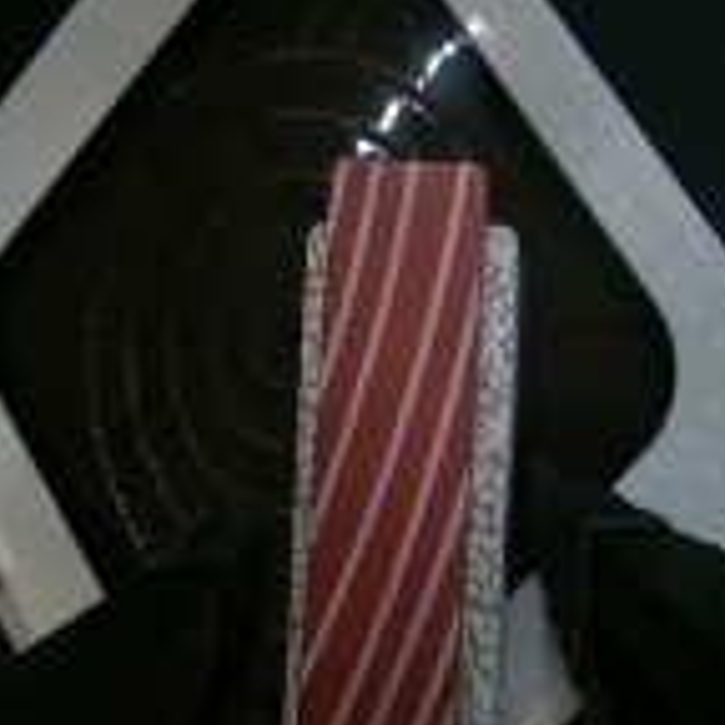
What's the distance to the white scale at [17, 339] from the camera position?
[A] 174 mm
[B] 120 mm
A
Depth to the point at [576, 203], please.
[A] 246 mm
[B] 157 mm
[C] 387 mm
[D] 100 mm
B
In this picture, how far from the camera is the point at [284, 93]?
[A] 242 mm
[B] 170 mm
B
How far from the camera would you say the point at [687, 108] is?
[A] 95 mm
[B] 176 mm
B
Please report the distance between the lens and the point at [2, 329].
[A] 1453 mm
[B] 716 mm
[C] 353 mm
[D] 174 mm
D
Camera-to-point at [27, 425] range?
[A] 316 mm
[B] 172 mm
B
